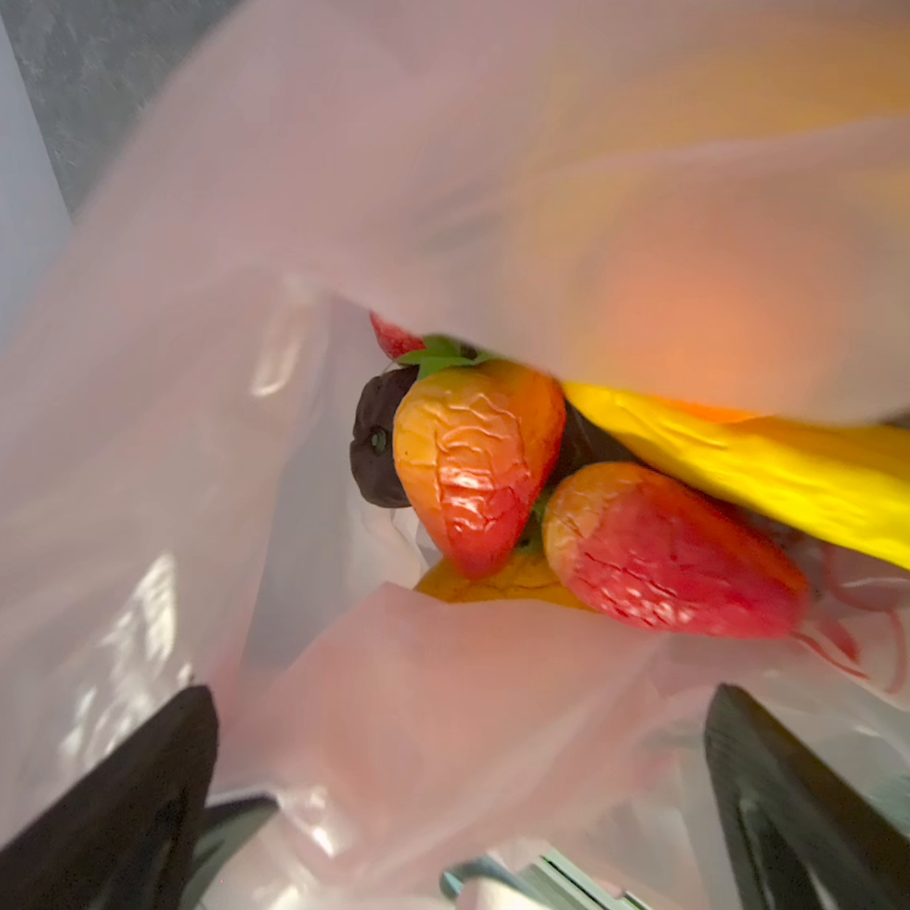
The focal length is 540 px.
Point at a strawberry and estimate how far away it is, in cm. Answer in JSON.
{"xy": [652, 551], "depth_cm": 14.3}
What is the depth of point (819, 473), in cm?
13.4
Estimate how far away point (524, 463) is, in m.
0.15
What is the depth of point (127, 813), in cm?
7.1
